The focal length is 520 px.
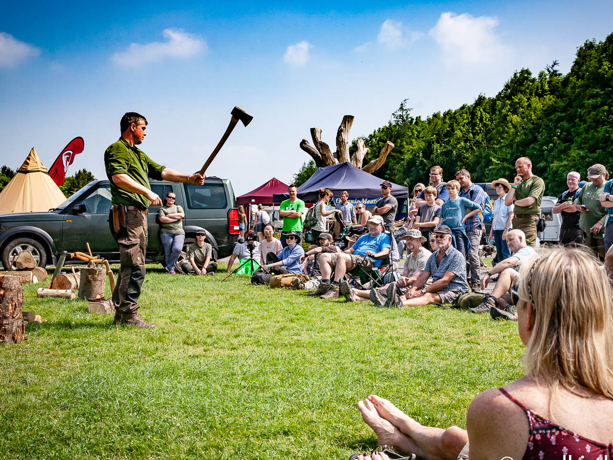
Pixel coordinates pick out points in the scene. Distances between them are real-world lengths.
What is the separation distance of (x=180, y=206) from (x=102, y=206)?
1735 mm

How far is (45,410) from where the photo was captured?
11.6 ft

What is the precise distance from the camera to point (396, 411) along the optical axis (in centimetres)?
295

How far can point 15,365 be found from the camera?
15.0 ft

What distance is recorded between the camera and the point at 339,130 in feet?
83.6

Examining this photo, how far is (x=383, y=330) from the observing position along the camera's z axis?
590cm

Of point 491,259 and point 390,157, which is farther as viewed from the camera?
point 390,157

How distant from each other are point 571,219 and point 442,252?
2337 millimetres

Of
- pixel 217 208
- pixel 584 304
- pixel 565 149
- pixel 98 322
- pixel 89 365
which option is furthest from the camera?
pixel 565 149

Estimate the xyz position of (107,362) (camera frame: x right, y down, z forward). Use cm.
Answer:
(-175, 116, 462)

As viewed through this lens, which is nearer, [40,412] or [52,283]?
[40,412]

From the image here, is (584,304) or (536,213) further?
(536,213)

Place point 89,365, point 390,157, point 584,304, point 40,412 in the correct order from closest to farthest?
point 584,304 → point 40,412 → point 89,365 → point 390,157

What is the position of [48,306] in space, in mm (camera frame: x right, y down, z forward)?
(-3610, 1069, 7394)

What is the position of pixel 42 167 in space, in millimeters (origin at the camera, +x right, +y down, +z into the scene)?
(-8485, -2015, 16993)

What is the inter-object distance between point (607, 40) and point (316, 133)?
18.2m

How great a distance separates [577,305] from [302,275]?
8.55 meters

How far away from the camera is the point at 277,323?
644 centimetres

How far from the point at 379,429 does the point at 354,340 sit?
252cm

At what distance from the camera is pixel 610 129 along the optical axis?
23.4 meters

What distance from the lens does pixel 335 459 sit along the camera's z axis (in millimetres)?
2803

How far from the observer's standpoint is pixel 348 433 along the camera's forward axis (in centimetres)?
313

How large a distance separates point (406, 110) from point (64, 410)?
51557mm
